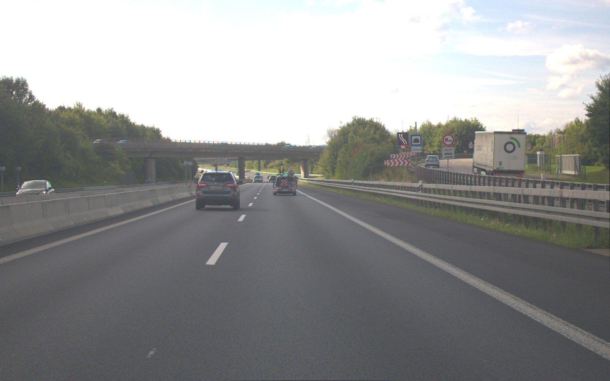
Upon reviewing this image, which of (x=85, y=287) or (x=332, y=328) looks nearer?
(x=332, y=328)

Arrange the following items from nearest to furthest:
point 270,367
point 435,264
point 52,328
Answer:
point 270,367 < point 52,328 < point 435,264

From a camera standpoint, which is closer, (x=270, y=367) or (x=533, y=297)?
(x=270, y=367)

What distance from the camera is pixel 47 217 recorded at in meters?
26.9

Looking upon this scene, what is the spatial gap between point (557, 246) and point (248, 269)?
8658 mm

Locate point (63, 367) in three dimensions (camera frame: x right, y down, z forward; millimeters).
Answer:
(-1909, 1434, 8677)

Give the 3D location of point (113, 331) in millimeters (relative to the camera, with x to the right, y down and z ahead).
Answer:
(-1860, 1408, 10667)

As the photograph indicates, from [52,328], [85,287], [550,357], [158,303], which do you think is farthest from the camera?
[85,287]

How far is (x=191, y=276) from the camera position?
641 inches

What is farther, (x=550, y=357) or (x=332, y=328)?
(x=332, y=328)

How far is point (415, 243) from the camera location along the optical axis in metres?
23.9

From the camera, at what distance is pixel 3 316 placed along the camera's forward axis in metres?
11.5

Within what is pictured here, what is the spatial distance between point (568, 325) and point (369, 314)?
2177 millimetres

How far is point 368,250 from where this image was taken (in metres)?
21.7

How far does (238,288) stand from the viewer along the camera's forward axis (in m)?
14.5

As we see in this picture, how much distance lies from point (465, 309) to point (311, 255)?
826cm

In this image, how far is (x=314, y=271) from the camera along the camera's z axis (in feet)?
55.2

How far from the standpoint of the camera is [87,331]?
10601 mm

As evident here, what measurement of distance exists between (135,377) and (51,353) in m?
1.53

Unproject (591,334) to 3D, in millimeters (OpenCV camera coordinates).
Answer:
(2793, 1418, 10535)

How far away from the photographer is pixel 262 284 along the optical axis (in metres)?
14.9

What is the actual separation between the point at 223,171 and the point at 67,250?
24.7m

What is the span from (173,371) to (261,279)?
23.8 feet
